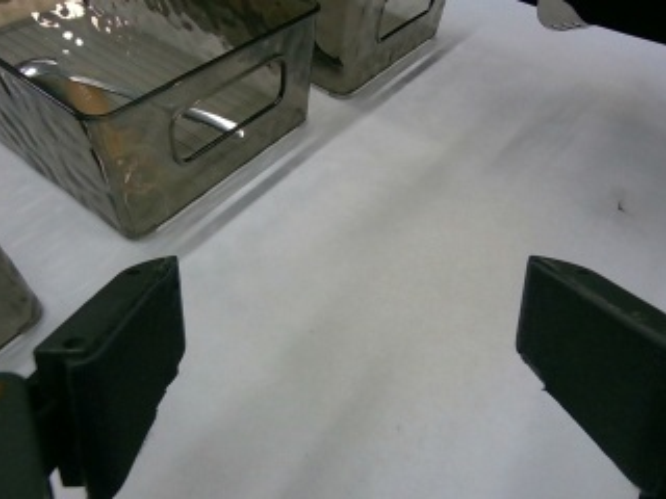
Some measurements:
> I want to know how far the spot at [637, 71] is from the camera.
40.9 centimetres.
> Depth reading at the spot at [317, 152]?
29.2 centimetres.
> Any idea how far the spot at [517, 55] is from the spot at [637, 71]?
10.9 centimetres.
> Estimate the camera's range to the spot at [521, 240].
26.2 centimetres.
